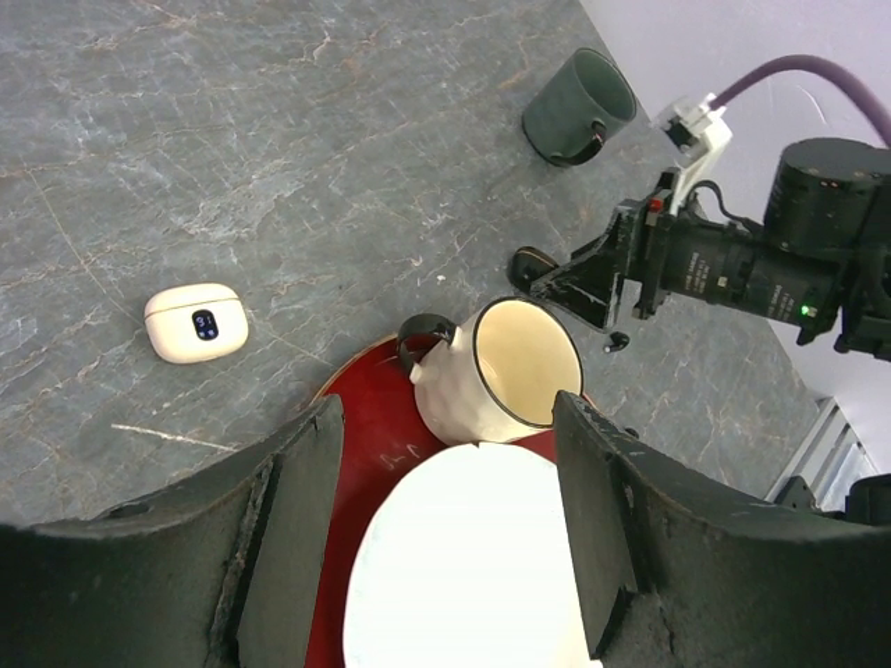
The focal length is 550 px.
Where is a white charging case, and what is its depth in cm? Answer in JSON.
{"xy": [196, 323], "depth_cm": 30.7}
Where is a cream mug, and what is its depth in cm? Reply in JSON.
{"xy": [518, 362], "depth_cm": 40.1}
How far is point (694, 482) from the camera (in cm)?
8.8
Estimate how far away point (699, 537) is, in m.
0.061
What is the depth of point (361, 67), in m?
0.491
